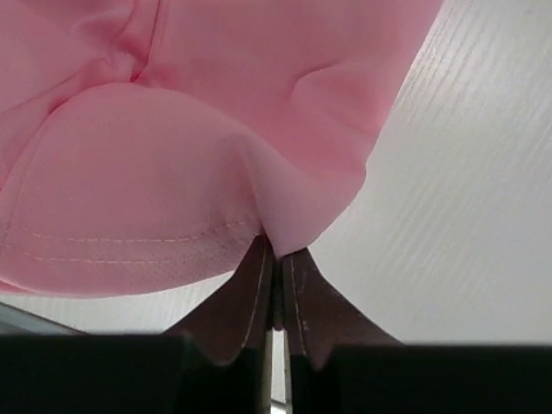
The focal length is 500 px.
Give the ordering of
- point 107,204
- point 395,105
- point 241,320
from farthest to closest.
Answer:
point 395,105 → point 107,204 → point 241,320

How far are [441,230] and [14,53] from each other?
21.9 centimetres

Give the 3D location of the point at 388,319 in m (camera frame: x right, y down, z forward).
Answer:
(0.066, 0.065, 0.296)

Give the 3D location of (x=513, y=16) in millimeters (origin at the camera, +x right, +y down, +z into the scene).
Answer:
(107, -86, 219)

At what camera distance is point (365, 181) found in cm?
25.8

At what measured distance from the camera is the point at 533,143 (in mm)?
243

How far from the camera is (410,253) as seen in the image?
0.905 ft

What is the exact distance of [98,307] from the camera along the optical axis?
30.3cm

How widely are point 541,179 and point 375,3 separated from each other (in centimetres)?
12.3

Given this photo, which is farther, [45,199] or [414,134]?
[414,134]

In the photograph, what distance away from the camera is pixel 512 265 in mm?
275

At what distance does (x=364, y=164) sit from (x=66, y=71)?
0.144m

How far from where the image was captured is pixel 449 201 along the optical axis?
0.261 meters

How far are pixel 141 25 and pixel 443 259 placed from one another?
7.67 inches

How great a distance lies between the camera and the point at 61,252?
175 millimetres

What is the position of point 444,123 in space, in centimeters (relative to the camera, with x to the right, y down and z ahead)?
(8.2, -4.1, 24.3)

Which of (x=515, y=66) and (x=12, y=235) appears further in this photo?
(x=515, y=66)

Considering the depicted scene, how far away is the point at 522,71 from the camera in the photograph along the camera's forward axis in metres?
0.229

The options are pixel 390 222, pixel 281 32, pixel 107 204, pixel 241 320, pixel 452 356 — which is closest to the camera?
pixel 452 356

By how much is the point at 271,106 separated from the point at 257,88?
1.0cm

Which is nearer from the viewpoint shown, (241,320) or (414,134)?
(241,320)

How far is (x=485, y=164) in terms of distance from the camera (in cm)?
25.0
